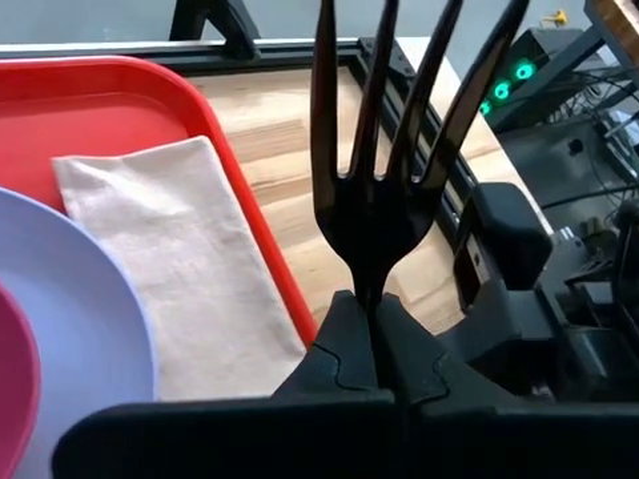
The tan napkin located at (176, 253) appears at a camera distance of 12.8 inches.
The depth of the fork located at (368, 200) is 3.9 inches.
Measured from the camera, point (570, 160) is 79.2 inches away.
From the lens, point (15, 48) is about 13.0 inches away.
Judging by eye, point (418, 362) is 2.8 inches from the camera.
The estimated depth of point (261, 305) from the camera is 13.1 inches.
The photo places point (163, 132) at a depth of 14.4 inches.
